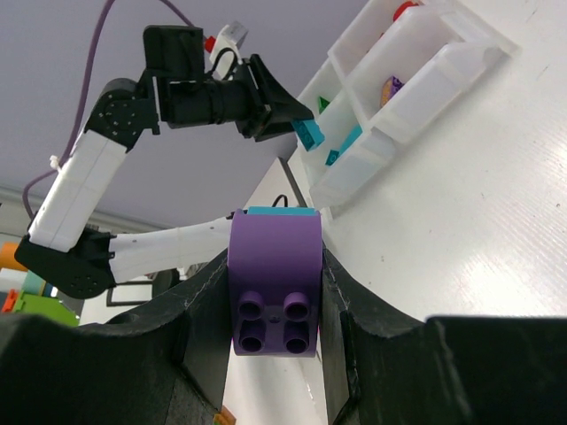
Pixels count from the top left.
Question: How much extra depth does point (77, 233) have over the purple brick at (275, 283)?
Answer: 34.9 cm

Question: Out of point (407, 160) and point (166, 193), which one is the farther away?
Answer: Point (166, 193)

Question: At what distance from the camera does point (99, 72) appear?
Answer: 63.6 cm

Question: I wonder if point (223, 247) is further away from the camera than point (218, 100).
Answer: Yes

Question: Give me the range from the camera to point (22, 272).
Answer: 229.1 cm

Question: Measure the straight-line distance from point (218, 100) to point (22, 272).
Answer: 256.4 cm

